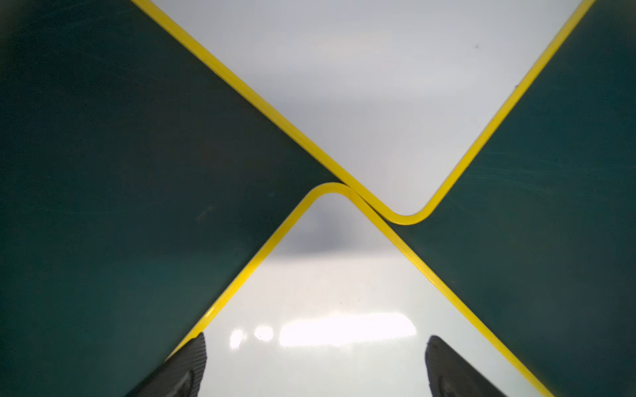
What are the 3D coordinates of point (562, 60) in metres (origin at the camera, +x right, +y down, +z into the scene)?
(0.158, -0.090, 0.142)

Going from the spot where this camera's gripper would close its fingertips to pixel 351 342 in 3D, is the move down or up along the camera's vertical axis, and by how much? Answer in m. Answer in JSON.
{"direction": "down", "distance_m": 0.039}

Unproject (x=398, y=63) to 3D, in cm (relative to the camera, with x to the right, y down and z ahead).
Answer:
(5.1, -8.3, 13.5)

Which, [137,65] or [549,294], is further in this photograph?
[549,294]

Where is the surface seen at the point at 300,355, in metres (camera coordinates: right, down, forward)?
(-0.010, 0.097, 0.159)

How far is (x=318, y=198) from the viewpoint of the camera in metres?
0.14

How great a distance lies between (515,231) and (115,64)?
0.28 m

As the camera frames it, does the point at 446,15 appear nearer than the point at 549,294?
Yes

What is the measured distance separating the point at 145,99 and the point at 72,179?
0.07 meters

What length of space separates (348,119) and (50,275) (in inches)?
8.40

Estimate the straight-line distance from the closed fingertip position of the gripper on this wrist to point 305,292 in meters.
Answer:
0.06

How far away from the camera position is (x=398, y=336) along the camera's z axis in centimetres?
16.1

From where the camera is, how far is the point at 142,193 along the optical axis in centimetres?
14.0

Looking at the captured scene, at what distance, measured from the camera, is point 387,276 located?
15.4 centimetres

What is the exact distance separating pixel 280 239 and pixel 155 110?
0.346 ft

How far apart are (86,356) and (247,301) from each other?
0.12 metres

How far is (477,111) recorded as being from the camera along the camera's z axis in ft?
0.47

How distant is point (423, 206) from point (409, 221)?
0.01 metres

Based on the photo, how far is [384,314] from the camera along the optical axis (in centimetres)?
15.8

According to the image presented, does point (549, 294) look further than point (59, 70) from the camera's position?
Yes

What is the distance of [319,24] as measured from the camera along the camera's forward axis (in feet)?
0.43

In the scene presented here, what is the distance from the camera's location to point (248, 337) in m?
0.15

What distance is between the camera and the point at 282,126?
13.8cm

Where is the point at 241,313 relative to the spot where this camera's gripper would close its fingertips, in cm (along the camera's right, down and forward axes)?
(-5.0, 1.6, 5.7)

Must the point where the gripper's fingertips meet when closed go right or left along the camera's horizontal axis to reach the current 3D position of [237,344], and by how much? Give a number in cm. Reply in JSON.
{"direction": "left", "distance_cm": 5.3}
